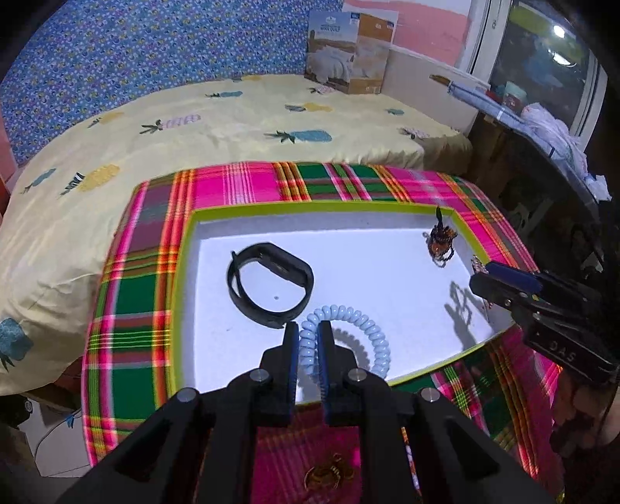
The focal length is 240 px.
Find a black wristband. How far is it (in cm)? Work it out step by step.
Position in the image: (276, 259)
Endpoints: (248, 317), (284, 250)
Size in the image = sqrt((284 - 248)^2 + (317 - 250)^2) = 76 px
Physical size ≈ 5.6 cm
Depth = focal length * physical size / size in the image = 240 * 5.6 / 76 = 17.7 cm
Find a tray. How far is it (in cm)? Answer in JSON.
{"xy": [369, 259], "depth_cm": 21.0}
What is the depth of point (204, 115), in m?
0.60
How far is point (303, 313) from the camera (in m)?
0.17
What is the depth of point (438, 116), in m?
0.95
